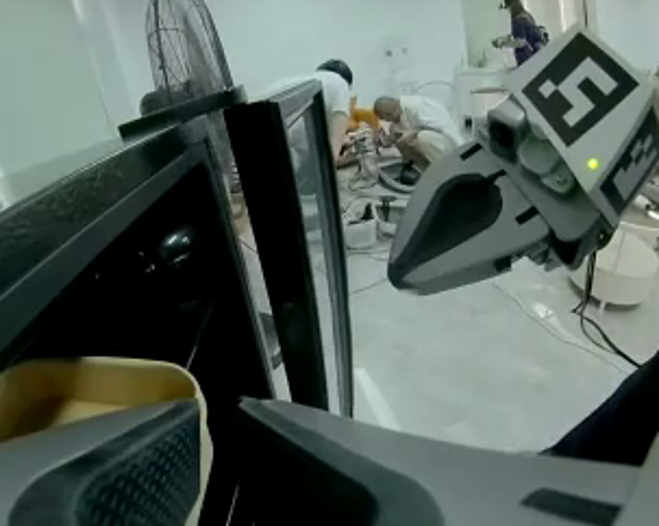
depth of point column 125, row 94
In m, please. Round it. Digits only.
2.1
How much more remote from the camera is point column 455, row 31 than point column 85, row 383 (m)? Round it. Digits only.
3.4
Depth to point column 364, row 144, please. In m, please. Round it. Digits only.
3.1
